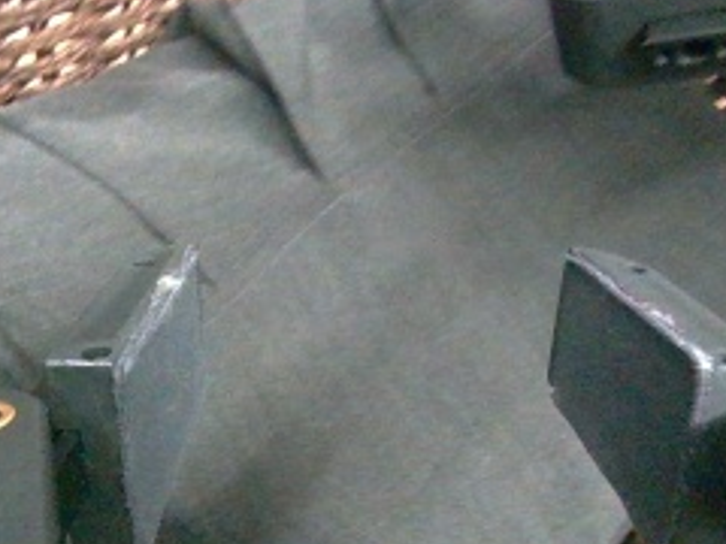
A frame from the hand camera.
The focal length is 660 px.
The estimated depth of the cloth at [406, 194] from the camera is 0.19 metres.
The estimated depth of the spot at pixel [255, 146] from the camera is 0.19 metres.
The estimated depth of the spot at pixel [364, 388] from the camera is 0.17 metres.
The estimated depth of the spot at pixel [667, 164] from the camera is 0.20 metres.
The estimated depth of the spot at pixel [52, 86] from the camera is 0.21 metres.
